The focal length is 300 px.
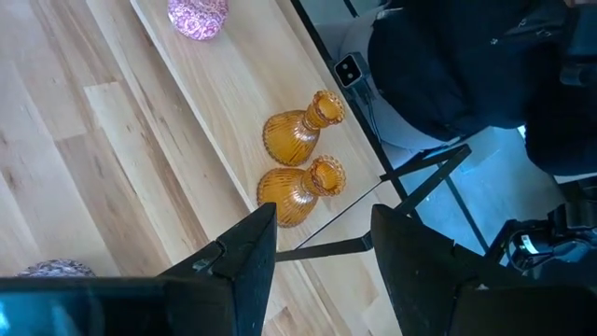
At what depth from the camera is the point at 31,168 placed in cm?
27.7

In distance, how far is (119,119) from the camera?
330 mm

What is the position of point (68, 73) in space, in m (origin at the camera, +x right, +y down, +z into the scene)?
(-0.247, -0.104, 0.318)

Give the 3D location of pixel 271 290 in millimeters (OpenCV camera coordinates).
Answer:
(-34, 143, 359)

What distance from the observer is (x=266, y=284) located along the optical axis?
85mm

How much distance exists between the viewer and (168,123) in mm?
357

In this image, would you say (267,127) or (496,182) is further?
(496,182)

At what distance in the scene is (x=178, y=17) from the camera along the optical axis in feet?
1.076

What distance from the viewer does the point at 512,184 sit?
2.659 metres

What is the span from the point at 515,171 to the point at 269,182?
10.334 feet

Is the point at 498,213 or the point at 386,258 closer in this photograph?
the point at 386,258

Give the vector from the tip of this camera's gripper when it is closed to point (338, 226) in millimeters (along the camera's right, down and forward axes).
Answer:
(37, 51, 276)

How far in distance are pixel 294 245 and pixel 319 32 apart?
15.73 inches

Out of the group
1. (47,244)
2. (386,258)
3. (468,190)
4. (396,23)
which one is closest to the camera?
(386,258)

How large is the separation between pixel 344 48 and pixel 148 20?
13.66 inches

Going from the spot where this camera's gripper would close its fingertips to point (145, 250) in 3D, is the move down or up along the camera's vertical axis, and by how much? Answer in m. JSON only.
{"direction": "down", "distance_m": 0.062}

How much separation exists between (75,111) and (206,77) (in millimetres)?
139

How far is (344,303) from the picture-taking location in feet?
1.325

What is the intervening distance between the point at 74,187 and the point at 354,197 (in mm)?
315

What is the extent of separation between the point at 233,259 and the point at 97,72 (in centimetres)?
36.4

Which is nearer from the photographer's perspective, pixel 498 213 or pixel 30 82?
pixel 30 82

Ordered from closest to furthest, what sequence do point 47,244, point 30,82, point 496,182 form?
1. point 47,244
2. point 30,82
3. point 496,182

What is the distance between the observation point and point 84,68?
32.8 centimetres

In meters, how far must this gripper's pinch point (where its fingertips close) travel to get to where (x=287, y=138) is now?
0.247

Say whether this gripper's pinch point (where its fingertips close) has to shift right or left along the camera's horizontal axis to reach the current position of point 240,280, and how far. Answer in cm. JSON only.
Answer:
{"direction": "left", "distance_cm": 2.2}

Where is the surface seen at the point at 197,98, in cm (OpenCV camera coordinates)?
(-11.5, -8.1, 33.5)

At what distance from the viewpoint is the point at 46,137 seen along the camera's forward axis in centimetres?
29.0
